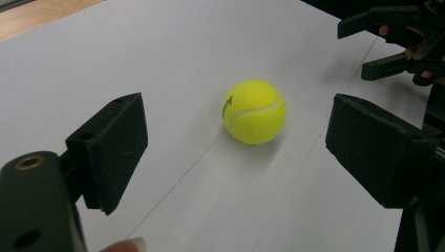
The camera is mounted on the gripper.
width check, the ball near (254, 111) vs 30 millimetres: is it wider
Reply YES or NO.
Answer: YES
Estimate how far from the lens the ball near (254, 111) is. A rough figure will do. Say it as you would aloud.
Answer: two hundred nine millimetres
